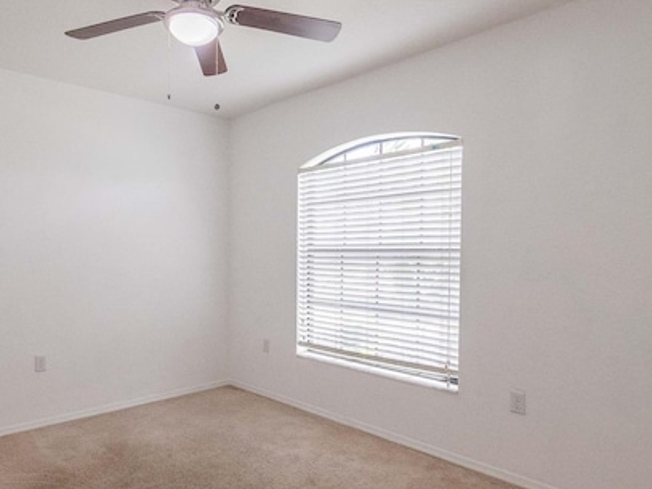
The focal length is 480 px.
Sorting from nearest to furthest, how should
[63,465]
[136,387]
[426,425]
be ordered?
[63,465]
[426,425]
[136,387]

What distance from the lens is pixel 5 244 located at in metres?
3.24

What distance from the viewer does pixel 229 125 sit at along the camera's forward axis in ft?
15.9

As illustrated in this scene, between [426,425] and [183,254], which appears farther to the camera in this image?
[183,254]

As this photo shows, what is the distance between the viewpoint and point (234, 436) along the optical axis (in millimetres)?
3351

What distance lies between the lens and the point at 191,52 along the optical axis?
10.3ft

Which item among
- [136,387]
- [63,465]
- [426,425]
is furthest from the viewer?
[136,387]

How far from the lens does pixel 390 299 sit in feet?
11.8

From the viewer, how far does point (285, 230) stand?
4298mm

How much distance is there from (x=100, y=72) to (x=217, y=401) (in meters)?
2.85

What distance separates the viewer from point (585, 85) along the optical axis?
9.16 feet

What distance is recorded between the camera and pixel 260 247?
14.8ft

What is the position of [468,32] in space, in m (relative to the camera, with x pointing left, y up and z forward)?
(-0.83, 1.26, 3.14)

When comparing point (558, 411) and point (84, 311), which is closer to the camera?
point (558, 411)

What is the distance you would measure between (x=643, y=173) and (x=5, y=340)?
4034 mm

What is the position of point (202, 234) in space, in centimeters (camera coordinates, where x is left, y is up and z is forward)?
(122, 9, 458)

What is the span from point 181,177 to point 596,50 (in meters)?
3.20

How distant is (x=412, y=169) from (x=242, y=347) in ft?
7.78

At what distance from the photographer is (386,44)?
3205mm

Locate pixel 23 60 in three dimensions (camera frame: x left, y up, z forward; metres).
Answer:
(2.08, 1.27, 3.12)

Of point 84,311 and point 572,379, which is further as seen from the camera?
point 84,311

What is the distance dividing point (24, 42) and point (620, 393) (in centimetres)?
391

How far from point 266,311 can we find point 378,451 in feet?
5.50
